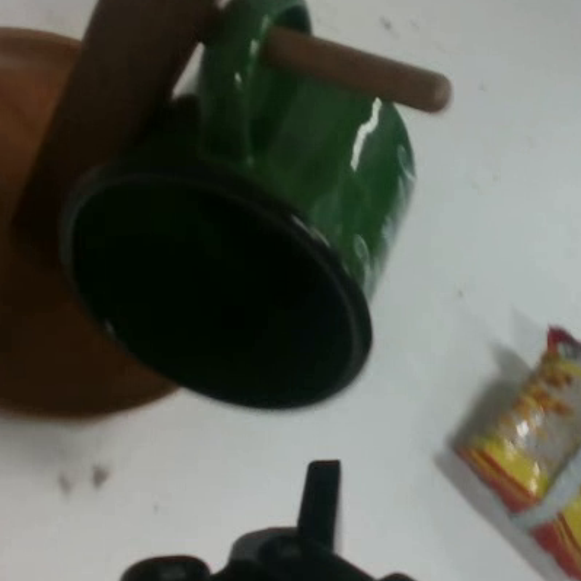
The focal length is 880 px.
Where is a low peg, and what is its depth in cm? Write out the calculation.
Location: (356, 69)
Endpoints: (267, 43), (450, 98)
Span in the image = √((450 - 267)² + (98 - 43)²) = 191 px
Physical span ≈ 4.7 cm
Depth = focal length × physical span / span in the image = 880 × 4.7 / 191 = 21.7 cm
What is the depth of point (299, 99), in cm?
23.4
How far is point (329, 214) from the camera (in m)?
0.23
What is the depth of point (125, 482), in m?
0.30
